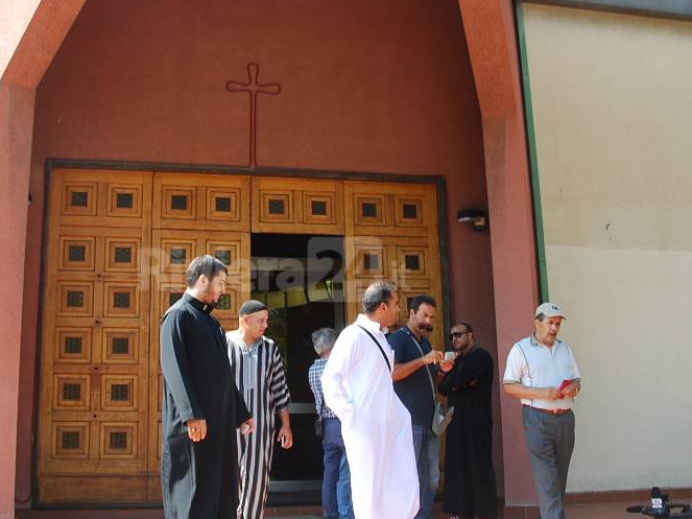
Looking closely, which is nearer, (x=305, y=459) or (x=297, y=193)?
(x=297, y=193)

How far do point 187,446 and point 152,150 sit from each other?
12.7 feet

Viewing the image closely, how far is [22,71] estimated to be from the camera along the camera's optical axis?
19.2 feet

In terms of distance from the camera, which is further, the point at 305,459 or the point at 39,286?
the point at 305,459

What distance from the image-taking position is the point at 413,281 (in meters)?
7.60

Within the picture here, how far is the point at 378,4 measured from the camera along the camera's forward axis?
7.95 meters

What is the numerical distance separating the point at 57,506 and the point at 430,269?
388 cm

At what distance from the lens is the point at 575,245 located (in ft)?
24.6

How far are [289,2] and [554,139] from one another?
9.18 ft

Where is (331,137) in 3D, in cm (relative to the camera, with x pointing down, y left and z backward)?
(-114, 14, -753)

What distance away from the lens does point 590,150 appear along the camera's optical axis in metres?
7.77

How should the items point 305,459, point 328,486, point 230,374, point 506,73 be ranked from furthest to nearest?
point 305,459, point 506,73, point 328,486, point 230,374

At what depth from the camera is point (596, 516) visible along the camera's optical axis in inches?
254

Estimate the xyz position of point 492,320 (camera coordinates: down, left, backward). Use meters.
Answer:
(0.56, -1.34, -7.60)

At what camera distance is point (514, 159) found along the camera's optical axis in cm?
705

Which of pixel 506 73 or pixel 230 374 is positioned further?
pixel 506 73

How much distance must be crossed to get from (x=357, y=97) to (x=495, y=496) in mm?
3803

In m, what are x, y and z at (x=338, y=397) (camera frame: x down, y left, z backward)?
(0.72, 0.04, -4.21)

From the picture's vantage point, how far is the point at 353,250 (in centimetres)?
752

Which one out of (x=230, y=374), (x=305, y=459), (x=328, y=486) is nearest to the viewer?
(x=230, y=374)

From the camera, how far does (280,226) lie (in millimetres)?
7341

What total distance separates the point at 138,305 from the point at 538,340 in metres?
3.40

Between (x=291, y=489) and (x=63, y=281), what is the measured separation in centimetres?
270
